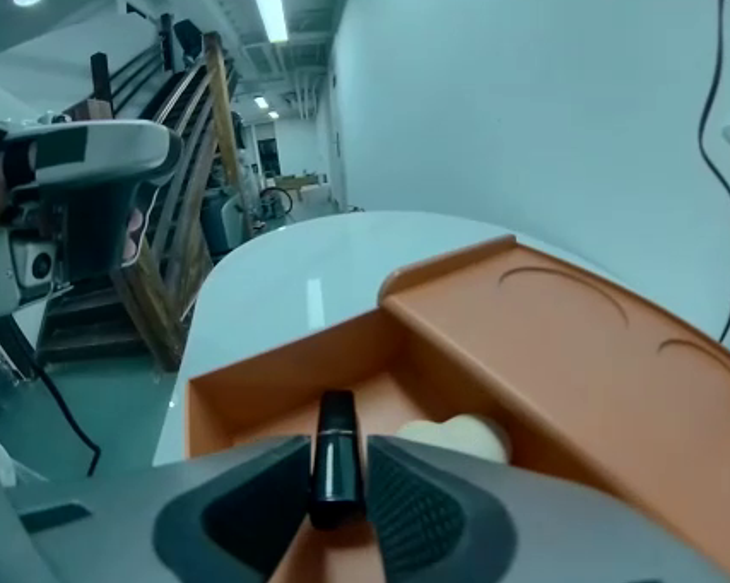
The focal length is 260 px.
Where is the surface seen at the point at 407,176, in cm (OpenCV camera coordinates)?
(19.1, -50.1, 108.7)

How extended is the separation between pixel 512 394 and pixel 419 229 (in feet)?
1.401

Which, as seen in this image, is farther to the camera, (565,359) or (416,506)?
(565,359)

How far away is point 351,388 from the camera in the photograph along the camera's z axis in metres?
0.160

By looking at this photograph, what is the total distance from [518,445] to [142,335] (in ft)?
4.630

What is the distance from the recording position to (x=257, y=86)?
3086 mm

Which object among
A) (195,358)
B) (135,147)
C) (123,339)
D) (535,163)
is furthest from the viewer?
(123,339)

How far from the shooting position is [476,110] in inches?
22.19

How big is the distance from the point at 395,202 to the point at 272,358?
1.296m

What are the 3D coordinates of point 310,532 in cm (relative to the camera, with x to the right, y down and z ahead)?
(-2.3, 11.3, 9.1)

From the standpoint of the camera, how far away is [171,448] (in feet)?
0.413

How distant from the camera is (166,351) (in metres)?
1.024

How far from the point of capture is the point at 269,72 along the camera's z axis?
3041 millimetres

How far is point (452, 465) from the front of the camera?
7.1cm

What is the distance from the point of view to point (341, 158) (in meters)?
2.966

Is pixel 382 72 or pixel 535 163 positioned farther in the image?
pixel 382 72

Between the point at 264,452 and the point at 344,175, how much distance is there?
3192 millimetres

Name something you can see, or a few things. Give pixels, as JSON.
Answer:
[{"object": "box", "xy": [612, 378]}]
